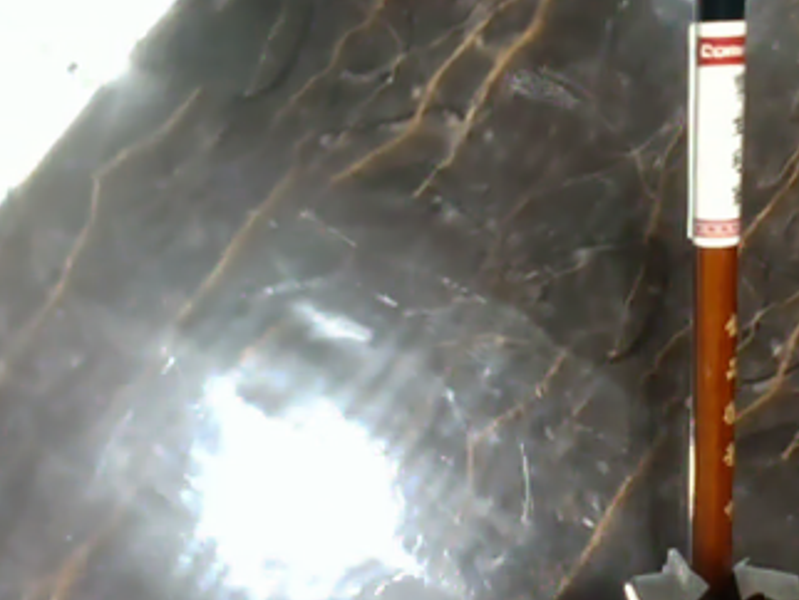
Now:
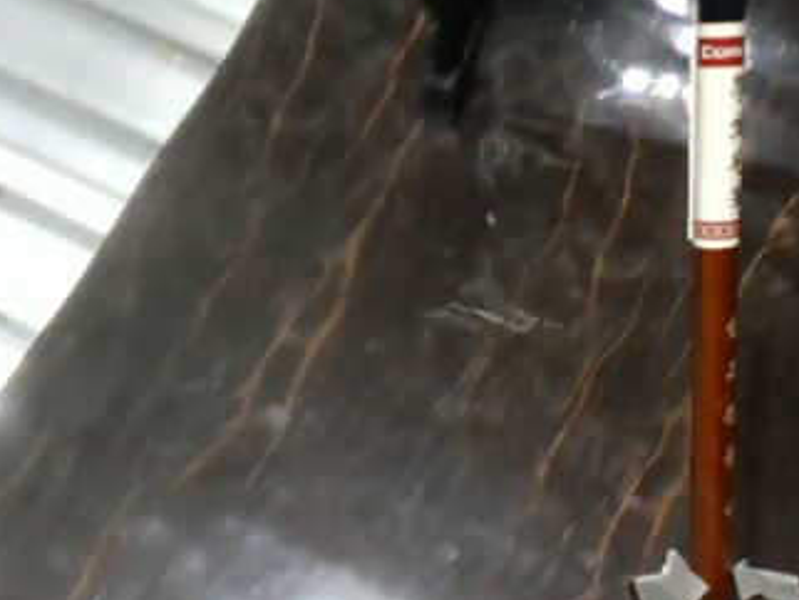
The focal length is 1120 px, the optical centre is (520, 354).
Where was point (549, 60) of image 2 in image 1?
out of view
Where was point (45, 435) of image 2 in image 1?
[194, 102]
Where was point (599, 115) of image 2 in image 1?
out of view
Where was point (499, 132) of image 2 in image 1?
out of view
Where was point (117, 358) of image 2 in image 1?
[284, 31]
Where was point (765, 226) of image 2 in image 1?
out of view
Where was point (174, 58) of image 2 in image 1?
out of view
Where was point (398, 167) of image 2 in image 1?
out of view
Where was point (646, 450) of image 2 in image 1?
out of view
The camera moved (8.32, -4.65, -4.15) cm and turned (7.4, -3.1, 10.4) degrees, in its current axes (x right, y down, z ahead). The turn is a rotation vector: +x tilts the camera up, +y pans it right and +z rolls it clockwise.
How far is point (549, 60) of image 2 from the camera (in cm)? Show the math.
Match in image 1: out of view, so can't triangulate
Estimated depth: about 47.3 cm
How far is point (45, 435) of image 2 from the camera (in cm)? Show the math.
Match in image 1: (194, 102)
Lens distortion: small
Without the rotation = (194, 102) rotated by (-7.4, 3.1, -10.4) degrees = (238, 307)
Shift in x = 238 - 45 = 193 px
Pixels from centre = 238 - 520 = -282 px
Depth = (focal length * move right - pixels from centre * move ahead) / shift = (1120 * 8.32 - (-282) * (-4.15)) / 193 = (9318.4 - 1170.3) / 193 = 8148.1 / 193 = 42.2 cm
